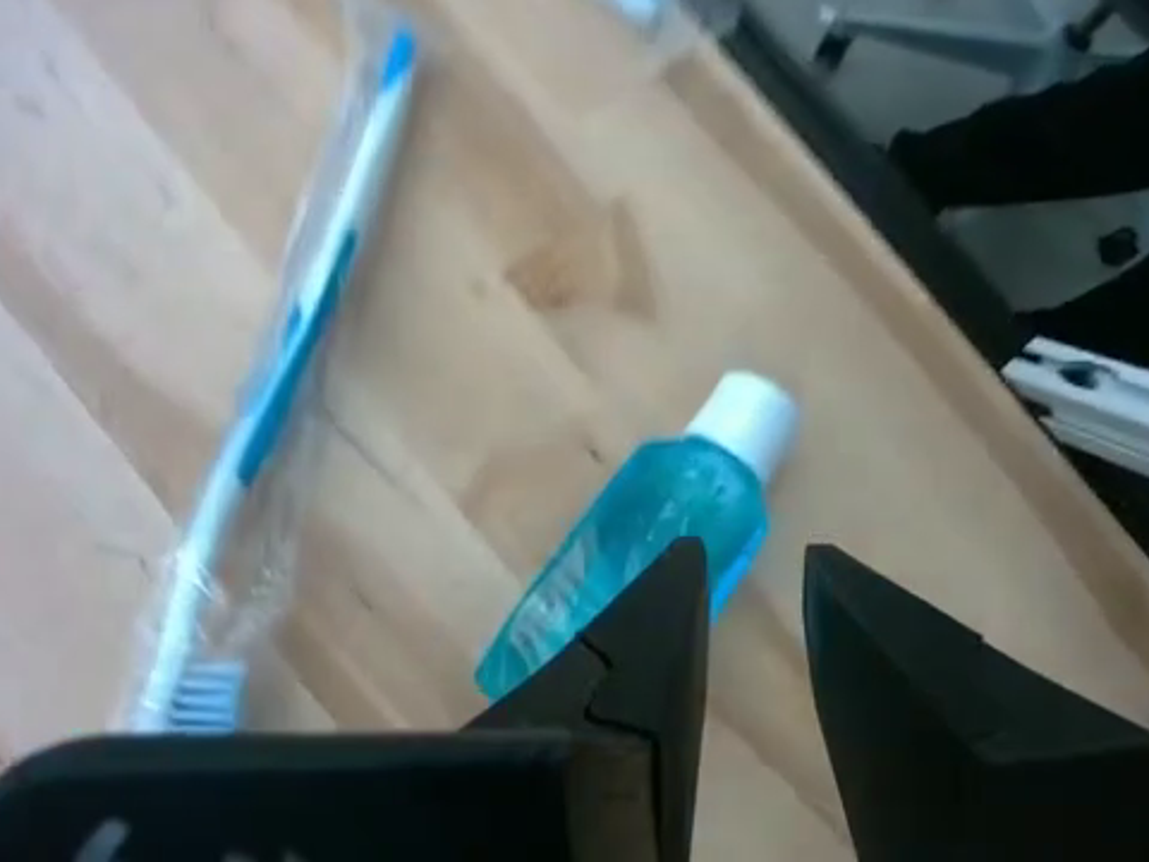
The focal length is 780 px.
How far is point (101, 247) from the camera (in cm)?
16.7
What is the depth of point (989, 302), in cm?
23.0
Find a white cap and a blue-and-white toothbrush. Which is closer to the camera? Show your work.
White cap: pixel (745, 420), depth ≈ 17.9 cm
Blue-and-white toothbrush: pixel (192, 690), depth ≈ 14.7 cm
Comparison: 14.7 < 17.9
Closer to the camera: blue-and-white toothbrush
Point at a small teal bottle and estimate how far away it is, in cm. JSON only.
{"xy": [688, 487], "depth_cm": 16.1}
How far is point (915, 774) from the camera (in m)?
0.068
